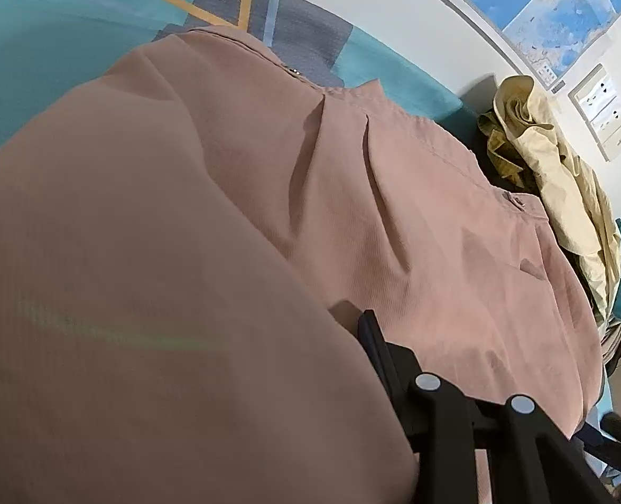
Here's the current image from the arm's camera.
### How far does the surface at column 357, row 461 lie from the point of view of this shot, in centimetres?
6 cm

### The surface at column 355, row 21 vs the surface at column 480, row 326: is the first one nearer the camera?
no

### So how far is the surface at column 245, row 364 from the surface at column 357, row 461, in centimetres?
3 cm

### From the camera, how far is the surface at column 60, row 315, in centimetres?
5 cm

### What depth does the camera see the surface at column 245, row 364 at, in centimetres?
7 cm

